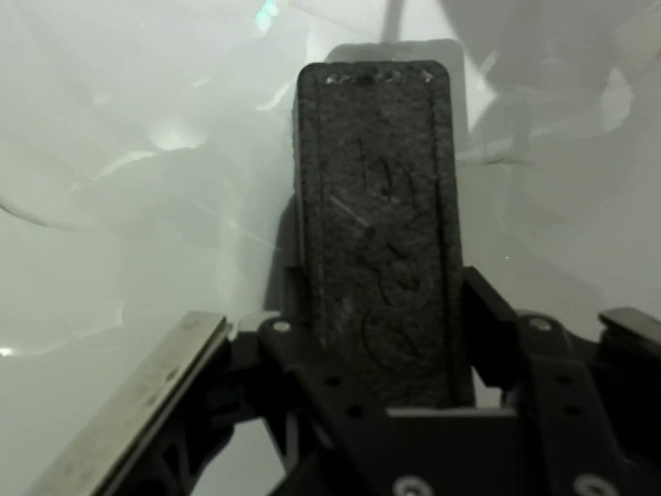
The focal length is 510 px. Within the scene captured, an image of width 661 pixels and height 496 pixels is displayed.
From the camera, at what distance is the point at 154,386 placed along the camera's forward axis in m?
0.10

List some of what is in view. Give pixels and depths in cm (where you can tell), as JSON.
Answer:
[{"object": "short stroke", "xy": [9, 207]}, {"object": "eraser", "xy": [381, 207], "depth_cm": 16.8}]

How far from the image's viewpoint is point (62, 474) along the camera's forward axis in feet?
0.25

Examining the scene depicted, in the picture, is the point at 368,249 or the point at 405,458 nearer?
the point at 405,458

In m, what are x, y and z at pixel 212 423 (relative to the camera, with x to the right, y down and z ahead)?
(-0.027, 0.041, 0.115)

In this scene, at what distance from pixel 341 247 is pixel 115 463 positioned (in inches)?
3.91

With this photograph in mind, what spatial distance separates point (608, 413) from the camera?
0.401 feet

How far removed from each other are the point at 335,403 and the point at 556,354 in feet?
0.19

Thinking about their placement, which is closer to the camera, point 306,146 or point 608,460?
point 608,460

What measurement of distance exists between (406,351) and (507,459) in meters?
0.07

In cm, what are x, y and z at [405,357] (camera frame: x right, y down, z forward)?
(2.3, 3.4, 16.0)

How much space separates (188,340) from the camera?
0.11 meters

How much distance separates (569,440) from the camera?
0.275 feet

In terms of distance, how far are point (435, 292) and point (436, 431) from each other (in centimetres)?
7.5

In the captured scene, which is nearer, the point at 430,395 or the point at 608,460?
the point at 608,460

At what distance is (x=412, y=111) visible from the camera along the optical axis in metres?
0.17

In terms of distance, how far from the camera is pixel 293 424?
0.10 metres

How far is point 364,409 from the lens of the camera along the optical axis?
90 mm
